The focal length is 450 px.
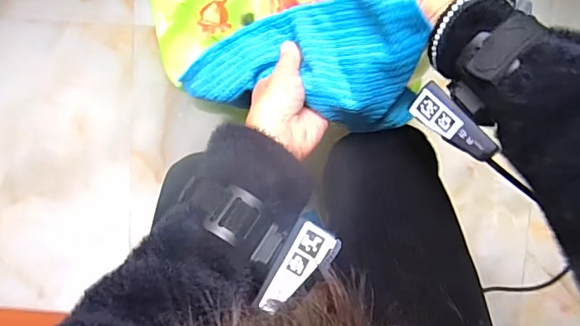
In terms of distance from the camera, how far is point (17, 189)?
0.994 m

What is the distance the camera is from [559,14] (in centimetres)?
84.1

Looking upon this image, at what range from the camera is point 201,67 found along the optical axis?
424 millimetres

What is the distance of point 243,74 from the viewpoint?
415mm

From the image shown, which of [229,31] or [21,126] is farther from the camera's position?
[21,126]

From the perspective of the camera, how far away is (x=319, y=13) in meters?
0.383

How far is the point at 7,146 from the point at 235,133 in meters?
0.851

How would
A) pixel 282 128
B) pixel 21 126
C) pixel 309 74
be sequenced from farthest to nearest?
pixel 21 126
pixel 309 74
pixel 282 128

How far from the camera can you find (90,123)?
0.934 metres

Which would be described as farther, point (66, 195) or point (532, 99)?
point (66, 195)

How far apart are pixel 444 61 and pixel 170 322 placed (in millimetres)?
244

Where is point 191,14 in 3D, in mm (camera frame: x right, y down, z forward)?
(-93, -141, 419)

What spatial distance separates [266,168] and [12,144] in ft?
2.838

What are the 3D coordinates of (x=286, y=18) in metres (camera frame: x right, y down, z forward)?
(-0.003, -0.136, 0.410)

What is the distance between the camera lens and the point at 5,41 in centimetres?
91.1

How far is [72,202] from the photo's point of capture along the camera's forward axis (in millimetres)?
970

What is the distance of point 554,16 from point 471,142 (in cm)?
72.2

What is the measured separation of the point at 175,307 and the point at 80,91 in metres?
0.792

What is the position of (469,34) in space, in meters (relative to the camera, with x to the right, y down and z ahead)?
(0.119, -0.085, 0.287)

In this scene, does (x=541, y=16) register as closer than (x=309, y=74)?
No

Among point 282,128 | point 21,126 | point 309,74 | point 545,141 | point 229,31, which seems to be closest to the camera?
point 545,141

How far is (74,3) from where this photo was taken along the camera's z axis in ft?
2.912

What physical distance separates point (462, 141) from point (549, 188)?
7.1 centimetres
